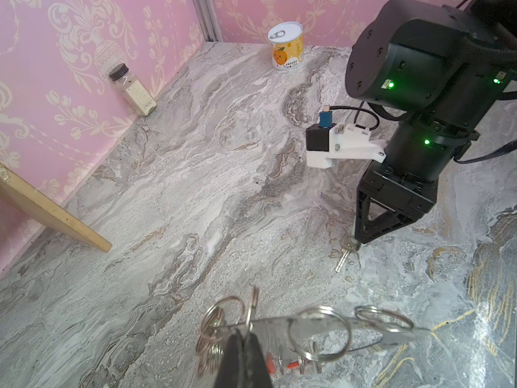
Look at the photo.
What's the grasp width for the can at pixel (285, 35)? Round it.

7 centimeters

